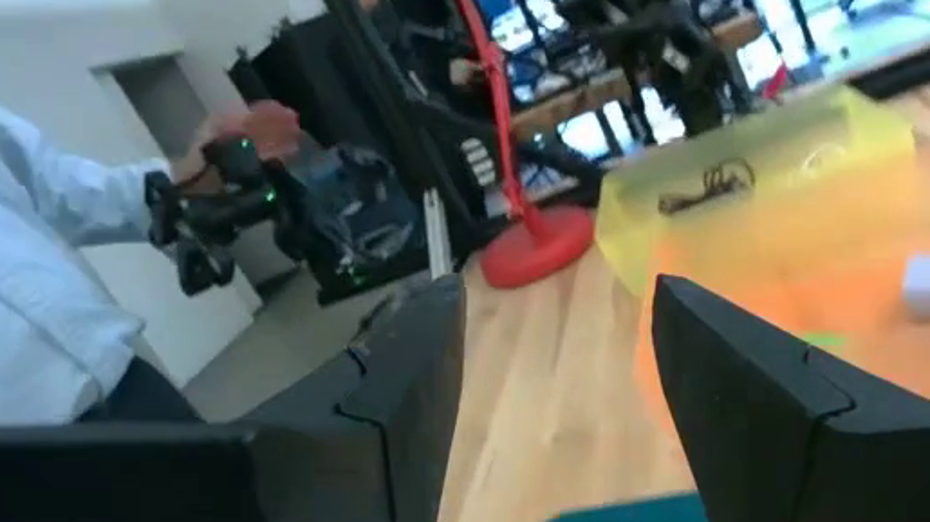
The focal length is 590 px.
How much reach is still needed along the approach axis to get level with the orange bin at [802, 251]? 0.310 m.
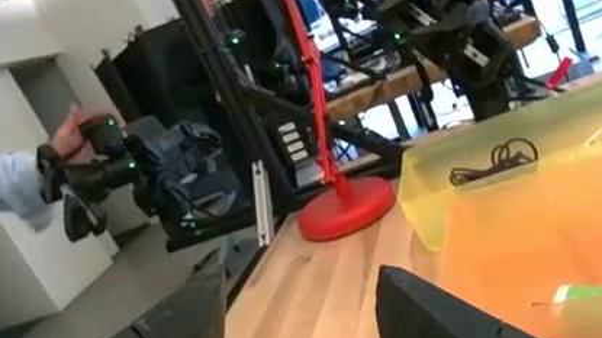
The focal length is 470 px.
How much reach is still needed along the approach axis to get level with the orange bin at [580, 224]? 0.287 m.
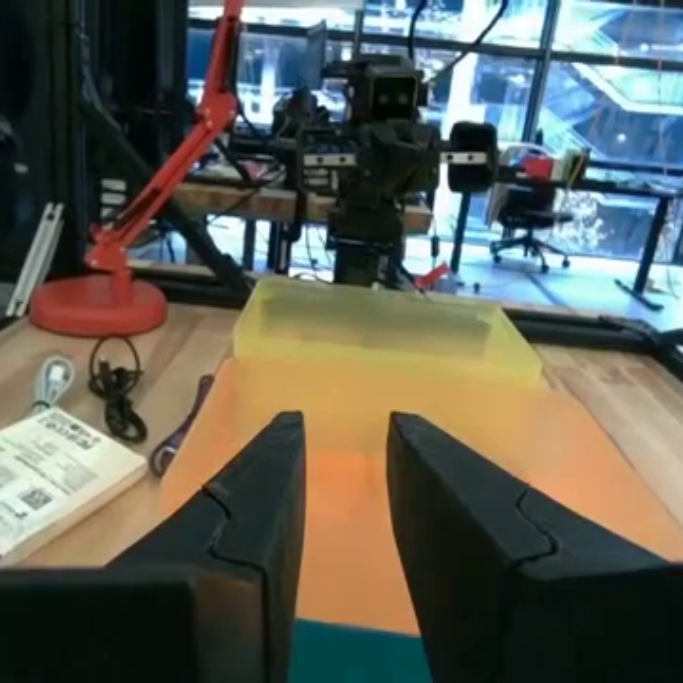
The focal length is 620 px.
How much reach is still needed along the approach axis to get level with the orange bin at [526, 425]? 0.323 m.
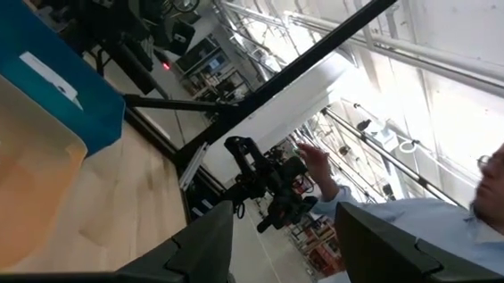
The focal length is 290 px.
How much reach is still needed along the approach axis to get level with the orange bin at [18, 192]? 0.119 m.
